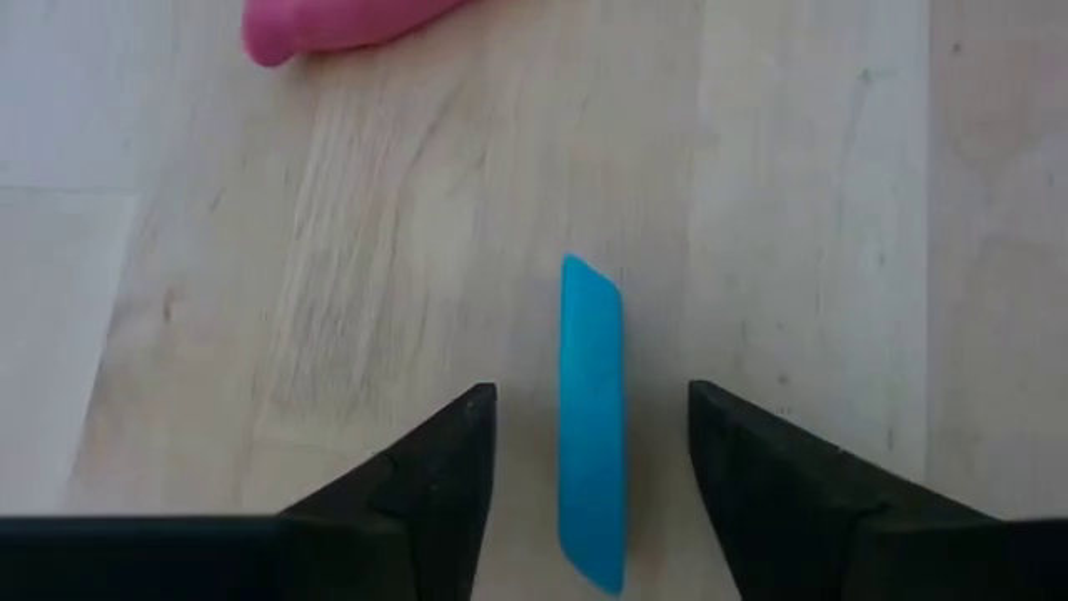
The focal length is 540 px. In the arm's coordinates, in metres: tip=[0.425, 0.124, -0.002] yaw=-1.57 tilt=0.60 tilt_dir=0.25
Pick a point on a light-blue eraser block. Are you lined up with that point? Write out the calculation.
Light-blue eraser block: pixel (591, 301)
Spot straight below the gripper: (588, 401)
Offset right in the picture ≈ 0.002 m
Offset up in the picture ≈ 0.017 m
Picture right, in the arm's axes = (cos(yaw), sin(yaw)) = (cos(-1.57), sin(-1.57)) = (0.001, -1.000)
Picture up, in the arm's axes = (-sin(yaw), cos(yaw)) = (1.000, 0.001)
Move = offset right * picture right + offset up * picture up = 0.002 * (0.001, -1.000) + 0.017 * (1.000, 0.001) = (0.017, -0.002) m
Target = tip + move = (0.425, 0.124) + (0.017, -0.002) = (0.442, 0.122) m
Distance to move = sqrt(0.017^2 + (-0.002)^2) = 0.017 m
Lined up (within 0.02 m)? 0.017 < 0.02, so yes
